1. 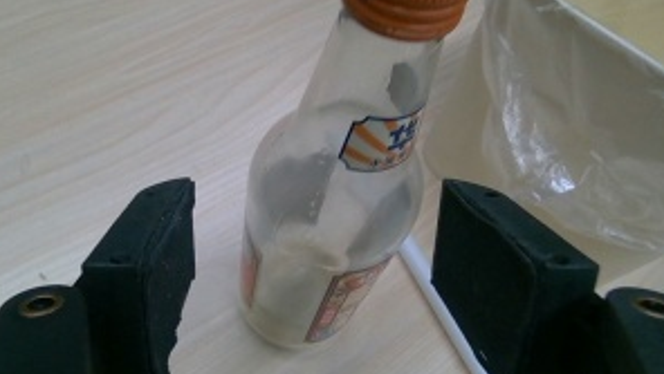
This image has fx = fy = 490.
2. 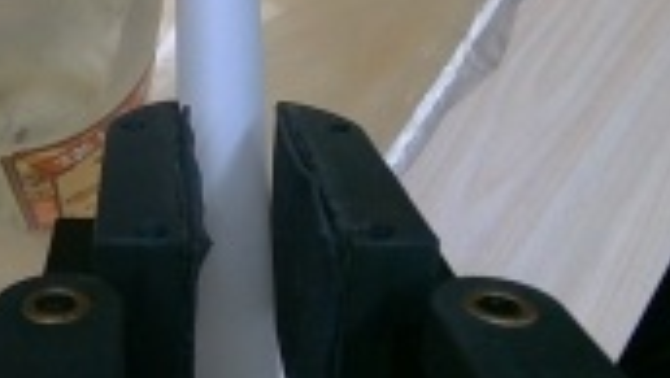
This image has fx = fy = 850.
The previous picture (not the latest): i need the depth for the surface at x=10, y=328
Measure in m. 0.058 metres
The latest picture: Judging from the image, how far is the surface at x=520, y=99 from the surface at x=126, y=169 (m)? 0.245 metres
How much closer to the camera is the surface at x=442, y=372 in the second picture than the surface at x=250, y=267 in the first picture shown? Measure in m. 0.126 metres
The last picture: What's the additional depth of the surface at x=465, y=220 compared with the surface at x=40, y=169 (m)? 0.135 metres
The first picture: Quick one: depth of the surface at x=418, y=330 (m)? 0.275 metres
